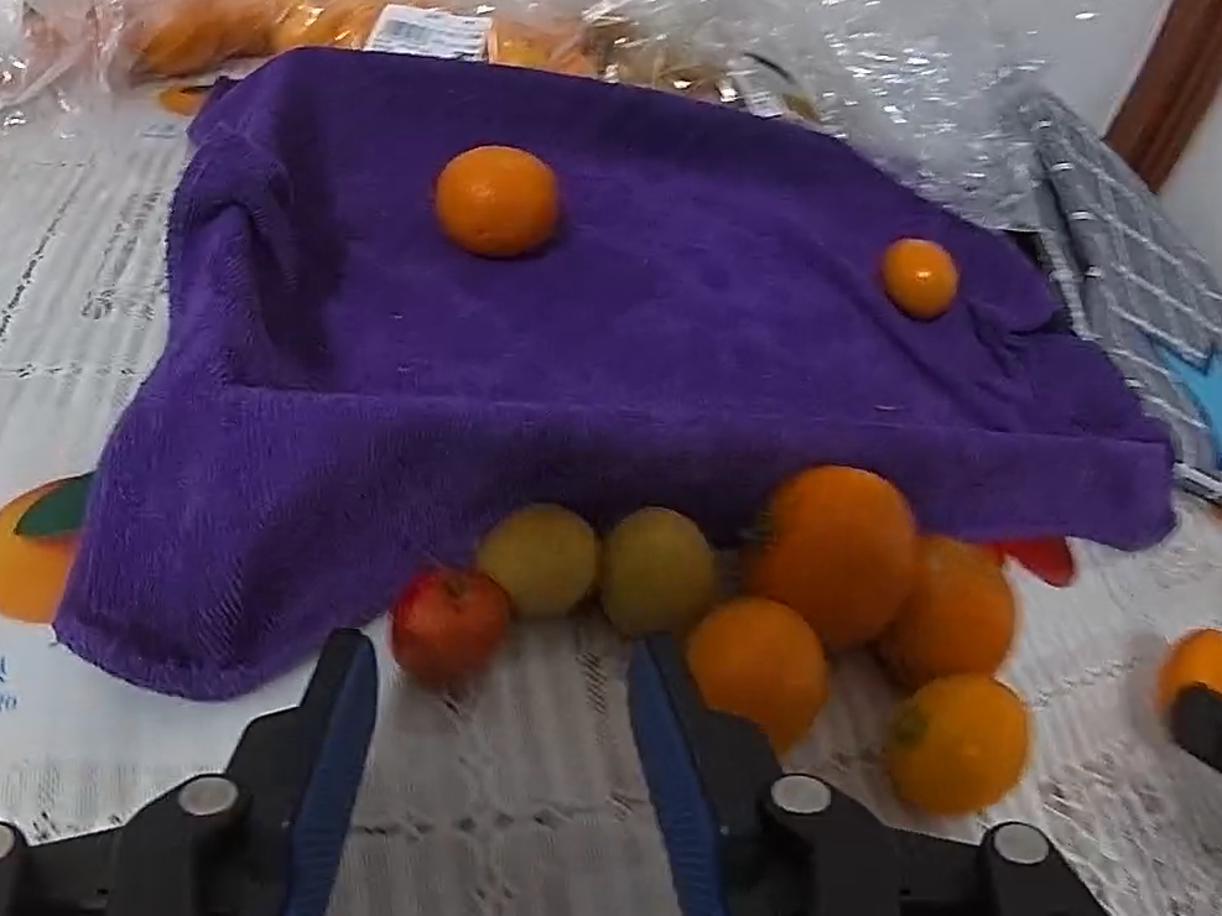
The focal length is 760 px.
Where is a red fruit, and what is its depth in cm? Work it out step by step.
Location: (450, 623)
Edge pixels: (409, 676), (484, 576)
Size in pixels = sqrt((484 - 409)**2 + (676 - 576)**2) = 125 px
True size ~ 2.4 cm
Distance from the camera = focal length * true size / size in pixels = 760 * 2.4 / 125 = 14.6 cm
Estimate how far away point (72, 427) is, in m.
0.170
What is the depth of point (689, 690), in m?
0.098
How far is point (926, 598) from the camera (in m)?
0.156
